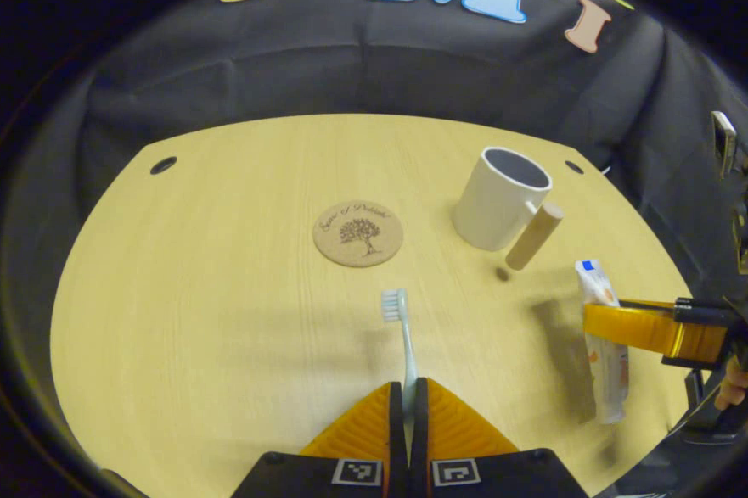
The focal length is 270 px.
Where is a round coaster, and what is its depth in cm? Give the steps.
Location: (357, 227)
Edge pixels: (313, 233), (402, 233)
Apparent size = 402 - 313 = 89 px
Real size ≈ 10.6 cm
Distance from the camera = focal length * real size / apparent size = 270 * 10.6 / 89 = 32.2 cm
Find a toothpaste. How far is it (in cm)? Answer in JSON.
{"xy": [606, 353], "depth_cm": 17.9}
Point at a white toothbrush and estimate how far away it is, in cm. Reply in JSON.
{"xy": [395, 312], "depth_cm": 17.4}
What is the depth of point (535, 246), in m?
0.241
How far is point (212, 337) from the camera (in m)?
0.210
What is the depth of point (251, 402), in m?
0.185
